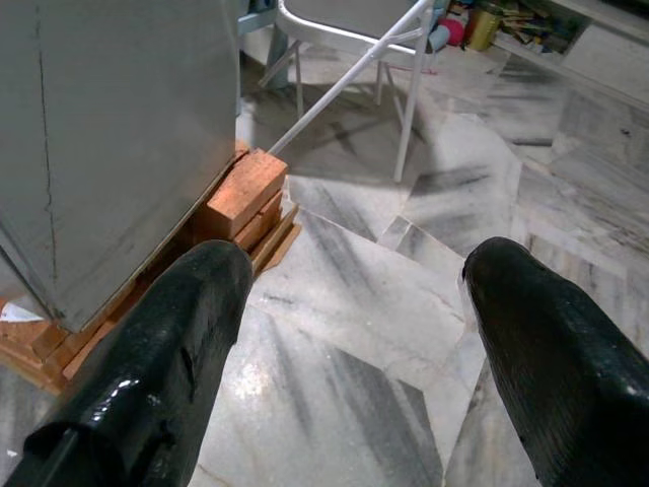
**What distance separates the surface at [361, 207] from the camera?**
115.0 cm

**How far from the camera would you say the surface at [482, 215] is?**
123.8 cm

**What's the z-distance of the surface at [393, 404] from the camera?**
84.3 cm

**As seen in the photo, which lies farther from the camera: the surface at [172, 324] or the surface at [382, 218]?**
the surface at [382, 218]

